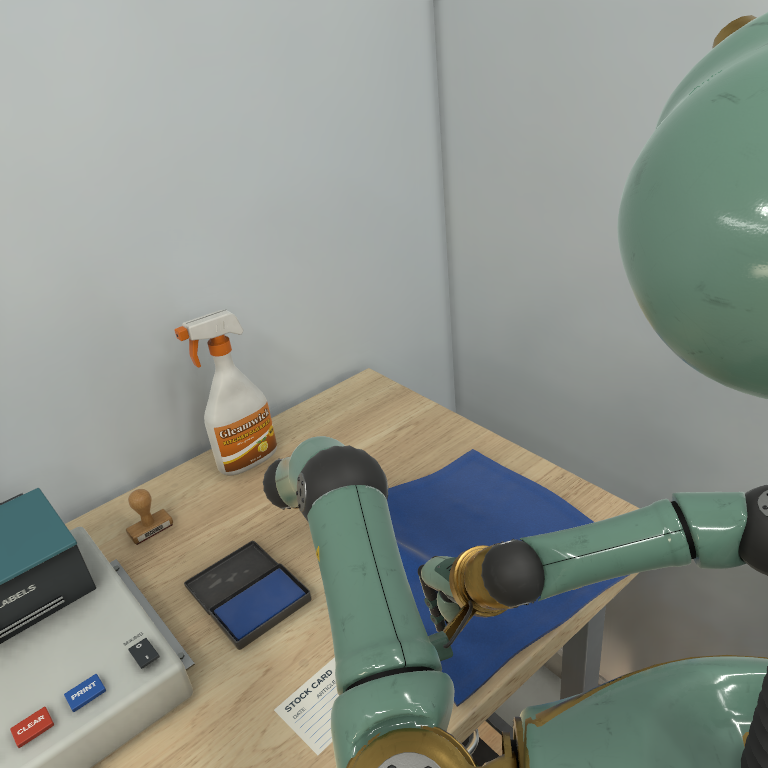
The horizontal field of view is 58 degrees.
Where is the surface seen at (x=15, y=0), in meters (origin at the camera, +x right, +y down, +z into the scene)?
(-0.433, -0.451, 0.819)

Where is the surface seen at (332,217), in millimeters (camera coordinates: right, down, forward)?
(-91, -293, 1225)

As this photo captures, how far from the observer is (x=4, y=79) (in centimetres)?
83.9

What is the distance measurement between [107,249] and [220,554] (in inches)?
18.12

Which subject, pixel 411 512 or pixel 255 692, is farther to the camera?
pixel 411 512

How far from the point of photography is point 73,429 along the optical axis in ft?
3.44

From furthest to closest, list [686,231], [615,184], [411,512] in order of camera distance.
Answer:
[615,184]
[411,512]
[686,231]

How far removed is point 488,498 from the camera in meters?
1.02

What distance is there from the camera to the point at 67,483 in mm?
1073

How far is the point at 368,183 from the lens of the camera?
4.104 ft

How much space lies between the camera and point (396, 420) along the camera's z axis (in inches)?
47.89

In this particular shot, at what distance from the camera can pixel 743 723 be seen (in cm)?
37.5

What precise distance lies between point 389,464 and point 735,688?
2.483 feet

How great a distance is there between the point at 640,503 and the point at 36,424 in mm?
1049

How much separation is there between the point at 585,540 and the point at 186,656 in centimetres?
51.8

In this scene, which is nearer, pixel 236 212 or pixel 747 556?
pixel 747 556

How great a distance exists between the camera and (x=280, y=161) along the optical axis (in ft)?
3.68

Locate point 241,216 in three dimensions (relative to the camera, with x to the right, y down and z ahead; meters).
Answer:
(-0.227, -0.266, 1.109)

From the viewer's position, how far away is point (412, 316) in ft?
4.74

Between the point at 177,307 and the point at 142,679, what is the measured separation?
0.56 metres

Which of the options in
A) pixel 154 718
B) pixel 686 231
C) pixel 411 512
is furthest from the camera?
pixel 411 512

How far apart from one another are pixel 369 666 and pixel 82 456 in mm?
794
